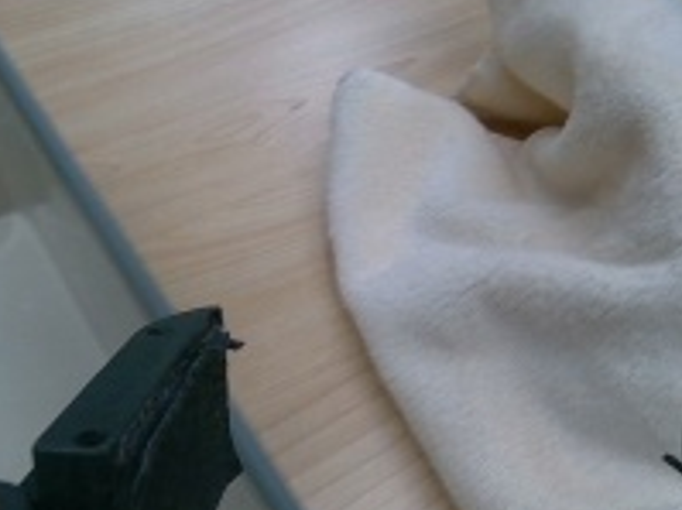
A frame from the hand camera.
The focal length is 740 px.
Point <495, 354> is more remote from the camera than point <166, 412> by 191 mm.
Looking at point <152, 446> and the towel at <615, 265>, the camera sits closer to point <152, 446>.
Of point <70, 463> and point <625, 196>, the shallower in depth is point <70, 463>.
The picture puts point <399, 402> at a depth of 260 mm.
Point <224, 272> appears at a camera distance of 305 mm.
